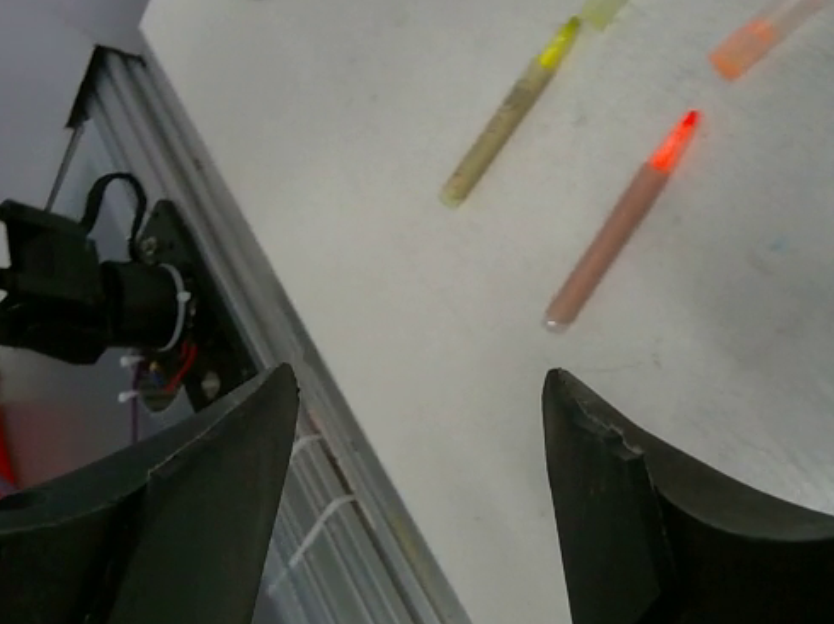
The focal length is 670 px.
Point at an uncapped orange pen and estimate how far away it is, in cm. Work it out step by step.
Pixel: (618, 225)
Endpoints: (552, 327), (696, 111)
Size in pixels = sqrt((696 - 552)^2 + (327 - 111)^2) = 260 px
Actual size ≈ 10.5 cm
Distance from the camera = focal length * actual size / size in pixels = 670 * 10.5 / 260 = 27.1 cm
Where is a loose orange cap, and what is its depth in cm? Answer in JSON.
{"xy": [770, 28], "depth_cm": 24.3}
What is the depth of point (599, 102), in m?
0.292
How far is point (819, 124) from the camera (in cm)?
23.4
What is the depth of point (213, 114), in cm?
50.9
